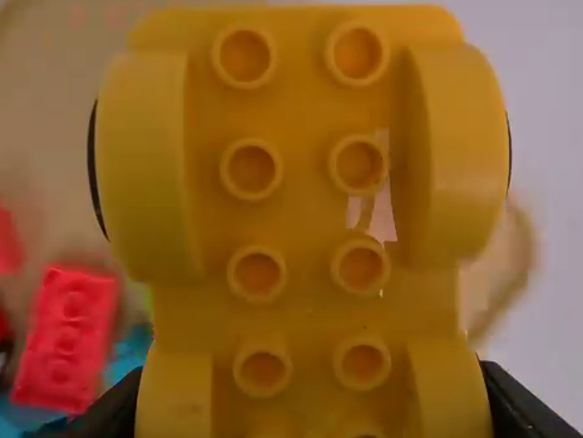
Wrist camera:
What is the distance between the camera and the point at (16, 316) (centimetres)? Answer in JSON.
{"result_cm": 22.3}
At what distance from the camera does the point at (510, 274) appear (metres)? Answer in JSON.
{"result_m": 0.239}
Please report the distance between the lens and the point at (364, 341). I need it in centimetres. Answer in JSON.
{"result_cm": 7.8}
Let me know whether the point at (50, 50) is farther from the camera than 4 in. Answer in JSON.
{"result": true}
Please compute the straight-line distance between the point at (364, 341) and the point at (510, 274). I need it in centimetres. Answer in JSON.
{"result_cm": 18.9}
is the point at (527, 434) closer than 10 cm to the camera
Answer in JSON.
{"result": true}
